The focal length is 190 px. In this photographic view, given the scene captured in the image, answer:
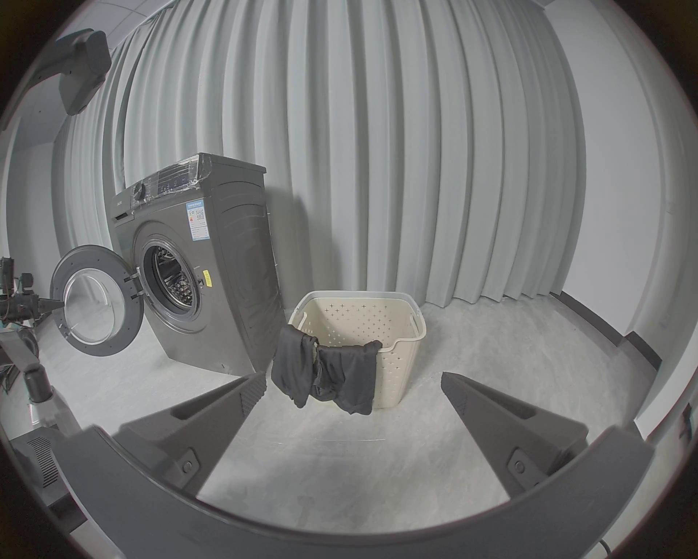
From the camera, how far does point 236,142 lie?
77.3cm

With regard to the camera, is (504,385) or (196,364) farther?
(196,364)

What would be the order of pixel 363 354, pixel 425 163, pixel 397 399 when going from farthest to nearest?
pixel 425 163, pixel 397 399, pixel 363 354

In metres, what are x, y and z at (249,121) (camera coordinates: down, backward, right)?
(-0.856, -0.766, -0.547)

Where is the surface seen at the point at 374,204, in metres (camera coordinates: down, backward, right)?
(-0.394, -0.961, 0.130)

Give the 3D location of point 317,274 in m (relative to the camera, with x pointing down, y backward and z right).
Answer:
(-0.026, -1.085, -0.186)

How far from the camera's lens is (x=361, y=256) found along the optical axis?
1.06 metres

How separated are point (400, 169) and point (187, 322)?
3.911 feet

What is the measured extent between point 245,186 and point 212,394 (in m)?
0.73

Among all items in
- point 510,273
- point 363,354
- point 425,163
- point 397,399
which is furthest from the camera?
point 510,273

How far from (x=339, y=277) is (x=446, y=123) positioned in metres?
1.07

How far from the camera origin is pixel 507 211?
3.019 ft

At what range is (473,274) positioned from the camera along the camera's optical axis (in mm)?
1103

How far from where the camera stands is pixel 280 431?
1.673ft

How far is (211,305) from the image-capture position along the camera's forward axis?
0.54m

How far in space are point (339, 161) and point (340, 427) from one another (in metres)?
1.15

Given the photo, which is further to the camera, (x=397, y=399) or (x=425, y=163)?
(x=425, y=163)

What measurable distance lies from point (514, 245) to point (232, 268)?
1.50 meters

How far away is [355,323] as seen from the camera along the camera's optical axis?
0.73 metres

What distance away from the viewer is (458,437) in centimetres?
45.3

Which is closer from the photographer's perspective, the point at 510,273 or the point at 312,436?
the point at 312,436

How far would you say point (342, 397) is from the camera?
1.661ft

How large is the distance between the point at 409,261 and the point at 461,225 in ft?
1.20
